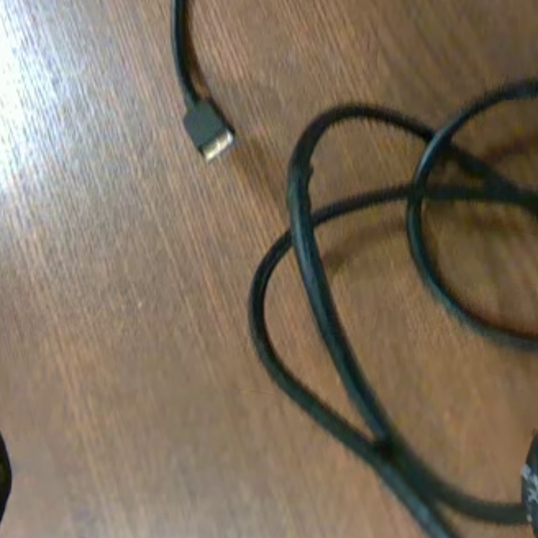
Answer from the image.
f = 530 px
What's the left-right separation from the fingertips to the small plug at x=210, y=132?
=> 0.024 m left.
Give the along-axis distance from the fingertip plane to the small plug at x=210, y=132.
=> 0.143 m.
